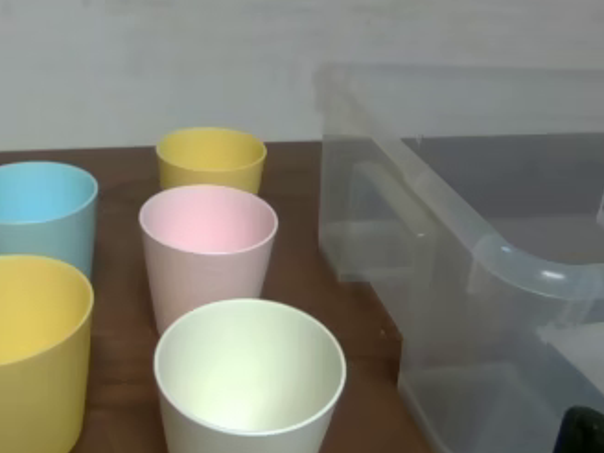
What is the direct line distance between the container seen at x=529, y=293 and point x=2, y=0, in centimetres? Format: JSON
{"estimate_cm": 48.6}
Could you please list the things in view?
cups, clear plastic bin, brown table, pale wall
Is point x=293, y=258 nearer to the camera than point x=269, y=326, or the other way round? Format: JSON
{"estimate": "point x=269, y=326"}
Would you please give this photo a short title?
Pastel cups beside a clear bin
How far is point x=63, y=177 from where the picture was taken, in centimetres? Format: JSON
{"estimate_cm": 36.7}
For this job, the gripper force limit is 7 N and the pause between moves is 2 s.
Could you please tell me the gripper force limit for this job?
The gripper force limit is 7 N.
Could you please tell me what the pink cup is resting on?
a brown wooden surface
Of the two, the container seen at x=529, y=293 and point x=2, y=0, which one is farther back? Format: JSON
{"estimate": "point x=2, y=0"}
